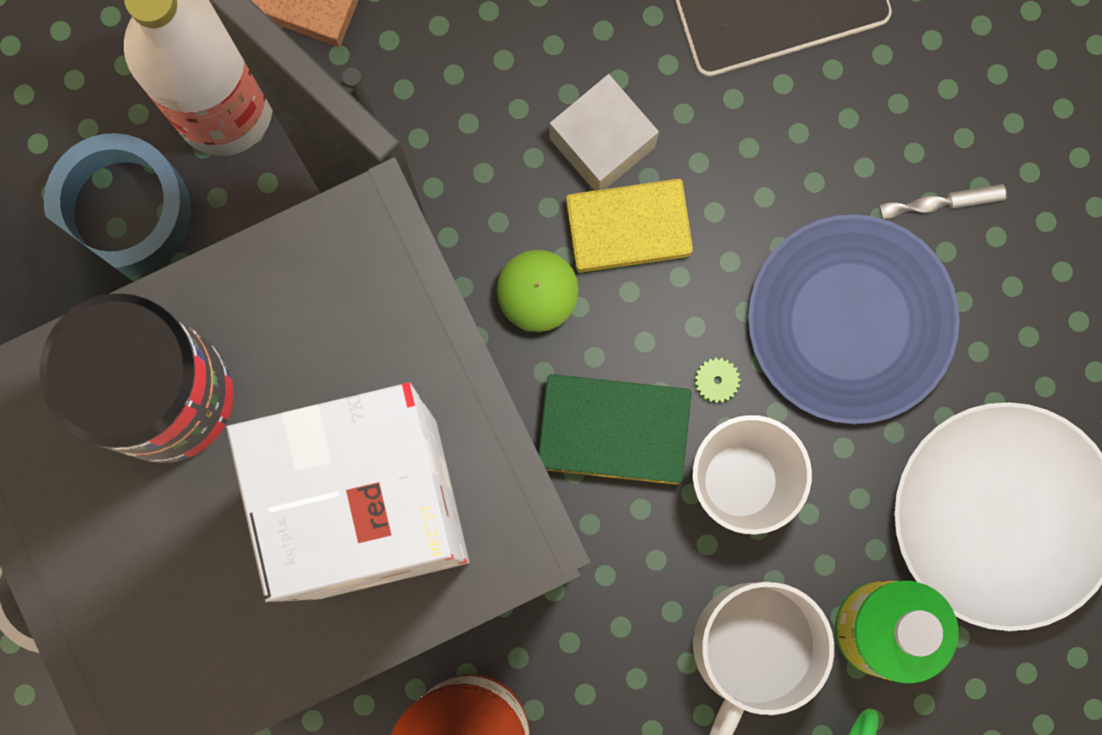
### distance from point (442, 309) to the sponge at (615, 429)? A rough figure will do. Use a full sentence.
The segment joining point (442, 309) and the sponge at (615, 429) has a length of 0.5 m.

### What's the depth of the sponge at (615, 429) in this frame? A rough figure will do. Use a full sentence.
The z-distance from the camera to the sponge at (615, 429) is 1.6 m.

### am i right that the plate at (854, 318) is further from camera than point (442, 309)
yes

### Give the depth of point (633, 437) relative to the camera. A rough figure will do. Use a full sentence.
The z-distance from the camera to point (633, 437) is 1.6 m.

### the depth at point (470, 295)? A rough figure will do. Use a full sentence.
The camera is separated from point (470, 295) by 1.6 m.

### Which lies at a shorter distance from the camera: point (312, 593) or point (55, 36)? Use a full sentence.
Between point (312, 593) and point (55, 36), the one that comes first in depth is point (312, 593).

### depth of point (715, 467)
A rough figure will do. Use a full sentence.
The depth at point (715, 467) is 1.6 m.

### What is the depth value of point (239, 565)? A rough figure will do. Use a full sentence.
The distance between the lens and point (239, 565) is 1.0 m.

